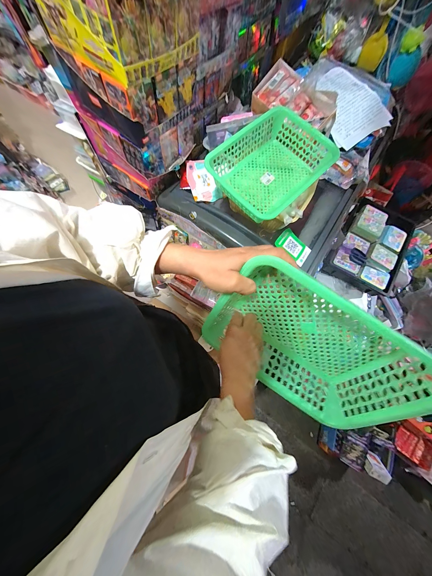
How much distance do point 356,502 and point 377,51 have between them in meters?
2.232

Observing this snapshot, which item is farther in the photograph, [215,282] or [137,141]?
[137,141]

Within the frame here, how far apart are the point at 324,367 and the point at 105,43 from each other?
2.308 ft

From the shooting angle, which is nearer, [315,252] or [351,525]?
[315,252]

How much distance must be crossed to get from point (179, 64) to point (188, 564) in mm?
793

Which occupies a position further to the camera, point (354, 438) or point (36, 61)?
point (36, 61)

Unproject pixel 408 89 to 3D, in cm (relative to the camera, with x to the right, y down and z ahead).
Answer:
(85.4, -88.1, 89.3)

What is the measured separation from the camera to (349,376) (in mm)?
381

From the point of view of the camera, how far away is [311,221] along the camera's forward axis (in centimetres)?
79.1

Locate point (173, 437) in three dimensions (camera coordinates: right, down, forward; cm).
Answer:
(-4.3, 15.3, 20.6)

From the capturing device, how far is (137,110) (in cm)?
43.9

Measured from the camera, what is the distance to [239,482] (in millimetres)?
239

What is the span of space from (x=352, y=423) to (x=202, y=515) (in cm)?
28.0

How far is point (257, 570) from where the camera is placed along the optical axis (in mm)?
200

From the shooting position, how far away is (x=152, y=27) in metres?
0.367

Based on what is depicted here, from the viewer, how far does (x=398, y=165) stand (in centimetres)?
97.7

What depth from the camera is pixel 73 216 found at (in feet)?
0.890

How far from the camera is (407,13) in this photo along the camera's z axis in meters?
0.780

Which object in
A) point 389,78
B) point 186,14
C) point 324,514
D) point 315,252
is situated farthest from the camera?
point 324,514

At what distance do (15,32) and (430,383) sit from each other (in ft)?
10.001

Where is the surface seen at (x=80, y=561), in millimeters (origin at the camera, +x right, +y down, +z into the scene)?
(-74, 150, 111)

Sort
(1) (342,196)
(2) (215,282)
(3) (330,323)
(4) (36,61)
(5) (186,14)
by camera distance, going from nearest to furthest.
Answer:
(2) (215,282) → (3) (330,323) → (5) (186,14) → (1) (342,196) → (4) (36,61)

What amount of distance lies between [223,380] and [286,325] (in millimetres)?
154
